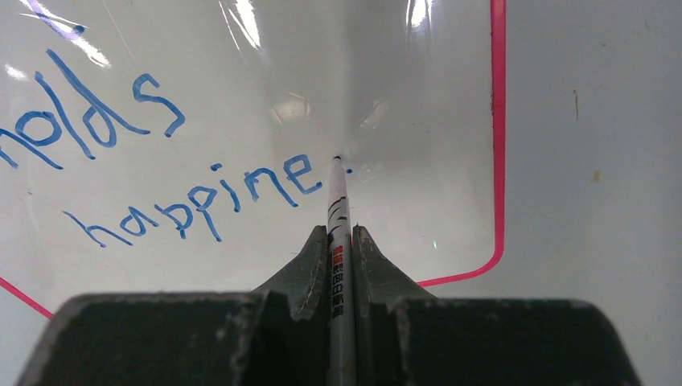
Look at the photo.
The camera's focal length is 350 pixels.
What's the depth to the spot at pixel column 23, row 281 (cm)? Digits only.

24.9

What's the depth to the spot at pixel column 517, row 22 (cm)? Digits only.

28.9

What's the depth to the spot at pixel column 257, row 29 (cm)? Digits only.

14.8

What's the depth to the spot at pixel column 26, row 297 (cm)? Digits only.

26.2

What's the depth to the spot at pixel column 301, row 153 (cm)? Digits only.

18.6

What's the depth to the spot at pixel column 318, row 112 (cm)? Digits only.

17.1

